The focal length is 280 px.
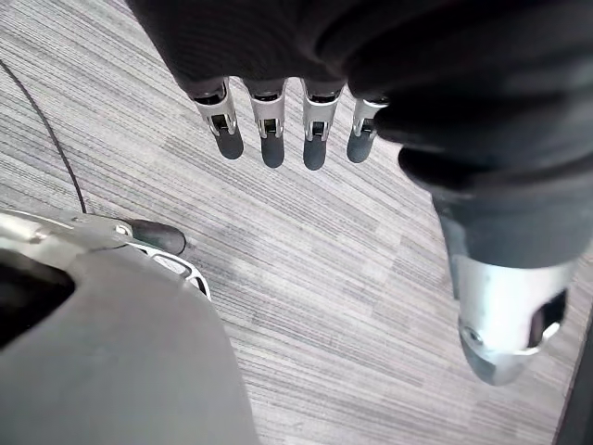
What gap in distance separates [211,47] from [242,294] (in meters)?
0.570

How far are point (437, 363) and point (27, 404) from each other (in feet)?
2.905

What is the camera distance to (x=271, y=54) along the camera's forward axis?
7.0 centimetres

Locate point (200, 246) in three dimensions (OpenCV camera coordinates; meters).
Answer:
(-0.210, 0.030, 0.571)

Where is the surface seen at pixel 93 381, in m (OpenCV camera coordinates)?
(-0.068, 0.048, 0.090)

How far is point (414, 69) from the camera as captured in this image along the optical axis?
0.164 ft

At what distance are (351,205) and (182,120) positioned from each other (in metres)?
0.404

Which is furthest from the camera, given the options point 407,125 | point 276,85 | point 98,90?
point 98,90

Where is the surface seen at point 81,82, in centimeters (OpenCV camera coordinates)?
(-39.8, -26.5, 50.2)

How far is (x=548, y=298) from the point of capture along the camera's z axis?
6.8 centimetres

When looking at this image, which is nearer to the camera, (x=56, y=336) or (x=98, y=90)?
(x=56, y=336)

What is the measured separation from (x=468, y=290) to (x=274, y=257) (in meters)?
0.556

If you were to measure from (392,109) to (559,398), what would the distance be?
4.499 feet

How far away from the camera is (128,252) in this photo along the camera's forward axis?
17.5 centimetres

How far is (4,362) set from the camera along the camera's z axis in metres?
0.077

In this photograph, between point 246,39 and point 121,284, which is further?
point 121,284

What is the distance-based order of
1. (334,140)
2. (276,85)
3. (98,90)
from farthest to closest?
(334,140), (98,90), (276,85)

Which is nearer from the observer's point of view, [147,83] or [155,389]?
[155,389]

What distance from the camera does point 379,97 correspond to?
63 mm

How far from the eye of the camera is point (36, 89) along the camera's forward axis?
1.581ft

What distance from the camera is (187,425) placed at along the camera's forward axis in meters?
0.108

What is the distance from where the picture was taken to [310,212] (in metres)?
0.646

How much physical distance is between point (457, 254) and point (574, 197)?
2.7 cm
